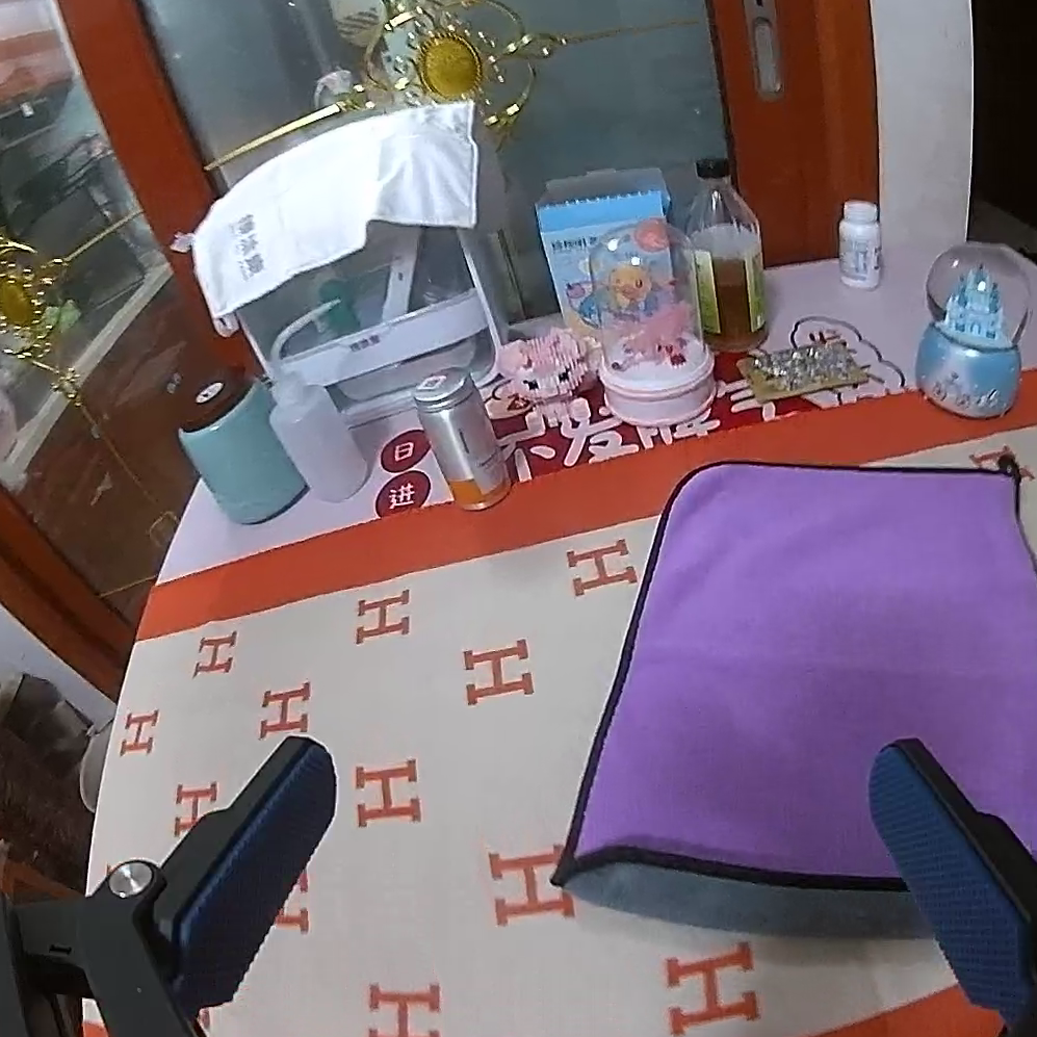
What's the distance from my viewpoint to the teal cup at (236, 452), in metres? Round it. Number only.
0.54
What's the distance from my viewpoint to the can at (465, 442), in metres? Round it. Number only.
0.49
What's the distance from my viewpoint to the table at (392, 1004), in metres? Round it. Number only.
0.29
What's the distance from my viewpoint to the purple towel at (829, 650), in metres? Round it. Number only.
0.39
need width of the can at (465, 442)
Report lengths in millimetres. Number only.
52
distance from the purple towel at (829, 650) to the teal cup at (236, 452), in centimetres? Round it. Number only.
54
